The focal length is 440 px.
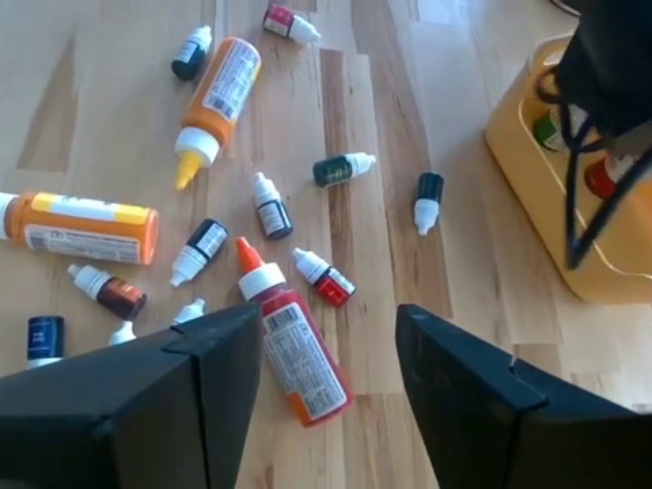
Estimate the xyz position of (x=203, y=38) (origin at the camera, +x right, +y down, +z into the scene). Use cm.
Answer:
(-9.4, -15.7, 33.1)

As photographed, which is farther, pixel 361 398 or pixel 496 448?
pixel 361 398

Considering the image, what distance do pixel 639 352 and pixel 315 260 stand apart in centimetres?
27.1

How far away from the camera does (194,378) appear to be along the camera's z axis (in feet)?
0.214

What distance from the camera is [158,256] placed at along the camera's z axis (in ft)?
0.927

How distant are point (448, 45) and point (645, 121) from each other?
251mm

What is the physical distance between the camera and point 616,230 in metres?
0.393

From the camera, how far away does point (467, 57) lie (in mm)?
419

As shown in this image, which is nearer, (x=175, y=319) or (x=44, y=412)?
(x=44, y=412)

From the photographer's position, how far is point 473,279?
34.3 centimetres

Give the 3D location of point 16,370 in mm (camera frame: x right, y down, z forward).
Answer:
(-178, 72, 238)

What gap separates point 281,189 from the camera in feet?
1.060

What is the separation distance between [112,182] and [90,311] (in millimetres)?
89

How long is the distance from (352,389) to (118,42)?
30.7 centimetres

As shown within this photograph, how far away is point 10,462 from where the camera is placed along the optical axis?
34 mm

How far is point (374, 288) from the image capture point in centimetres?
31.8

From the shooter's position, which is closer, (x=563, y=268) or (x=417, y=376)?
(x=417, y=376)
